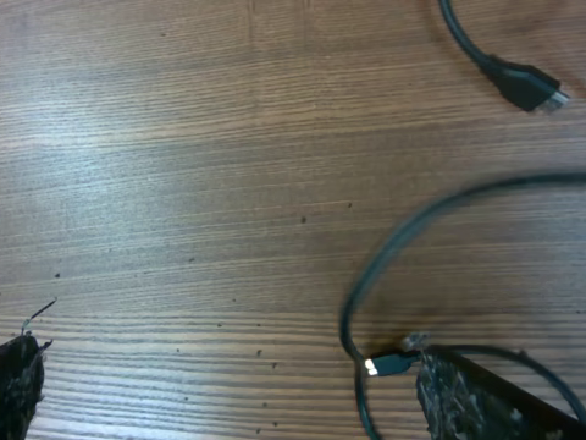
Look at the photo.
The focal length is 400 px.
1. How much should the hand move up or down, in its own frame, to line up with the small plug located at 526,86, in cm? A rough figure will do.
up 4 cm
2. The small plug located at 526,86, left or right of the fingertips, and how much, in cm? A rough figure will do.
right 18 cm
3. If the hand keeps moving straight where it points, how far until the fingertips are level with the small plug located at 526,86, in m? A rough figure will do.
0.18 m
